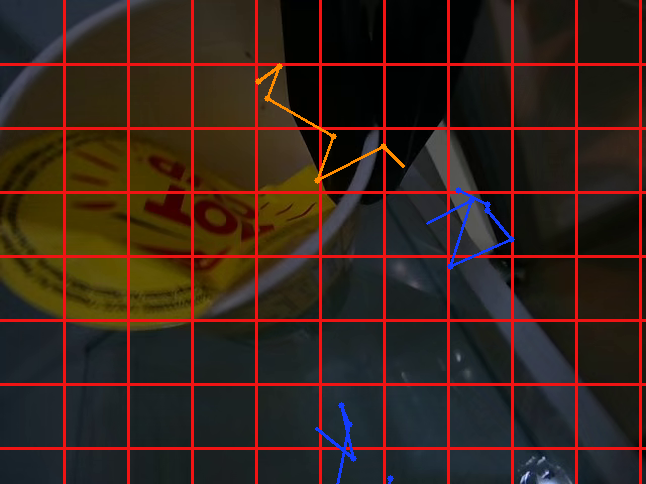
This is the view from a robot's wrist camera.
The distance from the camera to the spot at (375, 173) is 8.4 cm.
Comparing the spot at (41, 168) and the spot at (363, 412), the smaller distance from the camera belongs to the spot at (41, 168).
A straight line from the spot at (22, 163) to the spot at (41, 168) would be 0.3 cm long.
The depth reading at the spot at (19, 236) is 6.6 cm.
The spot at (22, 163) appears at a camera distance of 7.9 cm.
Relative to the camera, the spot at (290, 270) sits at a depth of 6.8 cm.
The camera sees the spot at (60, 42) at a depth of 8.7 cm.
